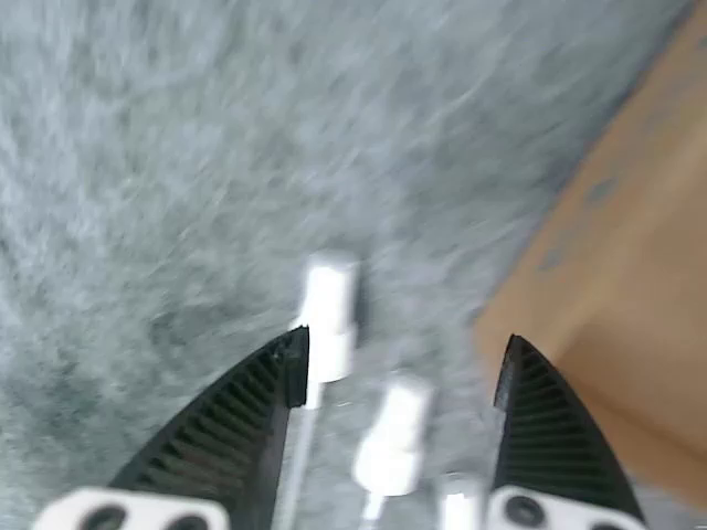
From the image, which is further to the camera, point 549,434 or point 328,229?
point 328,229

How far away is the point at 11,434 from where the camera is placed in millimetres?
199

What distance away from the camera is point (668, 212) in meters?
0.161

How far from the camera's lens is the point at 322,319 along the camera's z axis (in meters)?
0.173

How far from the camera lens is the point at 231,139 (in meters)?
0.159

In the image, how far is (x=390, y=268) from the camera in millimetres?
171

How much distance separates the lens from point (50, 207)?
168 millimetres

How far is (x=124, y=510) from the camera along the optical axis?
7.2 cm

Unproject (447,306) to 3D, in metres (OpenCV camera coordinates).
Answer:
(0.030, 0.014, 0.175)

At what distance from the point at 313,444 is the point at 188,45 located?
0.148 meters

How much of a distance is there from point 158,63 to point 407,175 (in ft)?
0.273

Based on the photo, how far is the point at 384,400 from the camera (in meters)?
0.186

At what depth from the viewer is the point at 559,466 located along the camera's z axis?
8.6cm

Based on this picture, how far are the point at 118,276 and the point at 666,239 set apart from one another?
0.186 metres

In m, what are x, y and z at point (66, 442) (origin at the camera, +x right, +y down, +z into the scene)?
(-0.118, 0.070, 0.199)

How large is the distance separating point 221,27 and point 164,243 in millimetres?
72

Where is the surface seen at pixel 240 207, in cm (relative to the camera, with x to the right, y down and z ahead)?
(-4.1, -2.0, 16.6)

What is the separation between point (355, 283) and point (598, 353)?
9.1cm

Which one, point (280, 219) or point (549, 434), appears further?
point (280, 219)

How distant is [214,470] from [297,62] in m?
0.116
